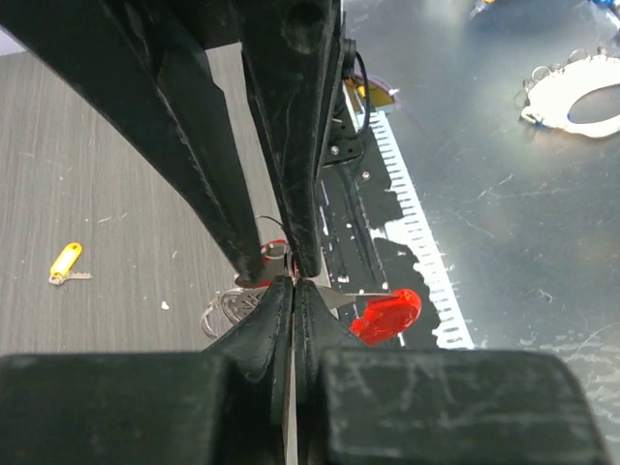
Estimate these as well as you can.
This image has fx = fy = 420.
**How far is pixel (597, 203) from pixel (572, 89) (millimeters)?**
179mm

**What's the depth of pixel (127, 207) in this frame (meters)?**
0.543m

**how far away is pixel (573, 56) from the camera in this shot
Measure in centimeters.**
60.6cm

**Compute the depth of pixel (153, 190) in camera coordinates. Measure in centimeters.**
55.3cm

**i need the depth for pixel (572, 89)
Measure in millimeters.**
576mm

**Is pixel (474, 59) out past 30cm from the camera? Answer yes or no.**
yes

